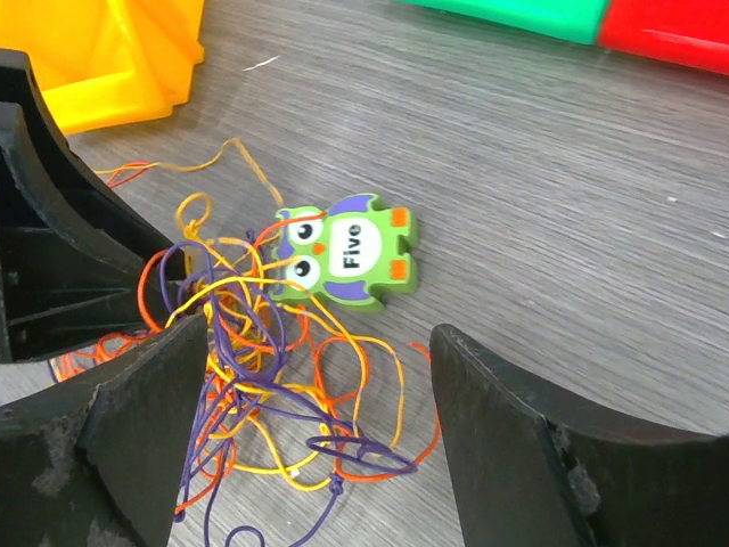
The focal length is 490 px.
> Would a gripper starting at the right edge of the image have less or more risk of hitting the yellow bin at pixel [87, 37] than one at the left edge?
less
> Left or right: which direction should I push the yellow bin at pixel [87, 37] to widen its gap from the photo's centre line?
left
